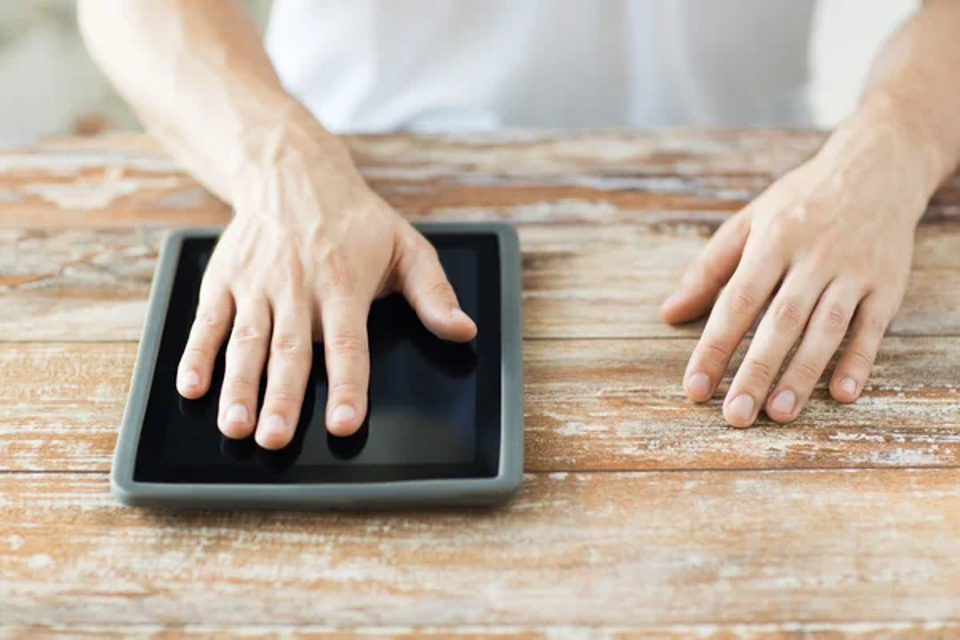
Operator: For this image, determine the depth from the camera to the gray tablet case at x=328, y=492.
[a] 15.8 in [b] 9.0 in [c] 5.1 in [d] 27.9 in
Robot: d
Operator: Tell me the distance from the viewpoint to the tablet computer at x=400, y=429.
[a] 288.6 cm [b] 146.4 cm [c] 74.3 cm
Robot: c
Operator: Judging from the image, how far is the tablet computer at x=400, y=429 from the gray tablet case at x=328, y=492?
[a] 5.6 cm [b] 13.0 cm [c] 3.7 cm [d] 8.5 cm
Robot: a
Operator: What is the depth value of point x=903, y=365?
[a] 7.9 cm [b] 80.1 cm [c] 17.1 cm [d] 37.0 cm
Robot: b
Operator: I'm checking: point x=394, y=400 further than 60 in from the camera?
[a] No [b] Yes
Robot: a
